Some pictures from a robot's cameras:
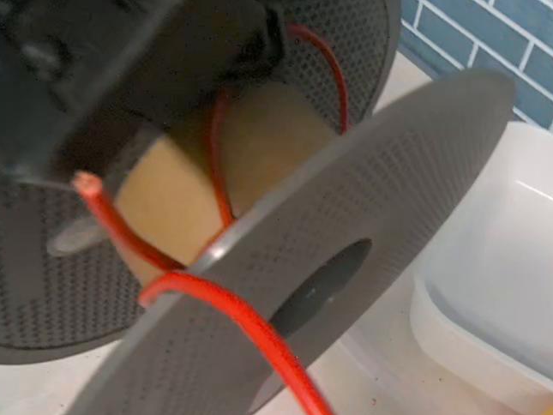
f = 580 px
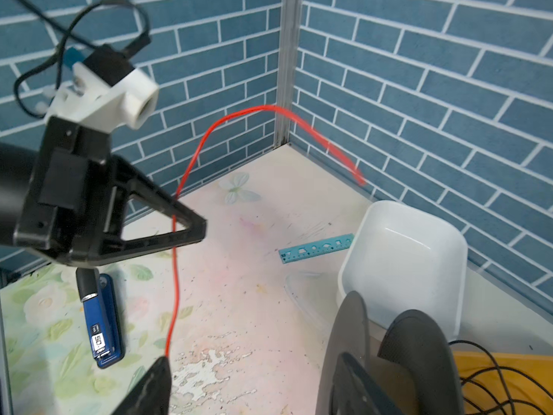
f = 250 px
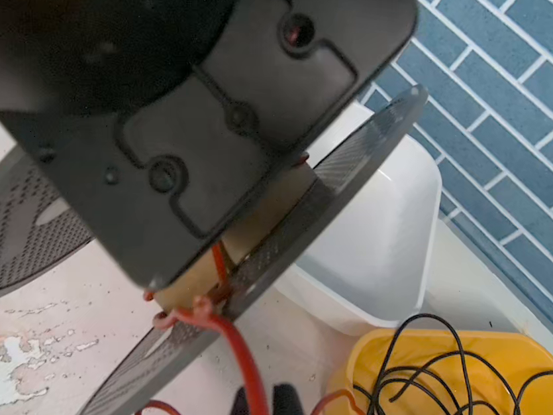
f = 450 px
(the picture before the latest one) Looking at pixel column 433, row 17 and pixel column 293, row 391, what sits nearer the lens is pixel column 293, row 391.
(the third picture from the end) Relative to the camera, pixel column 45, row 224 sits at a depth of 19.8cm.
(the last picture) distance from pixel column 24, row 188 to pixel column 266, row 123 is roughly 10.3cm
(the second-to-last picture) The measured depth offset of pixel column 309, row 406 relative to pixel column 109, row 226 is 19.2cm.
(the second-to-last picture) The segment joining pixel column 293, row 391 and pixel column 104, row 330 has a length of 28.2cm.
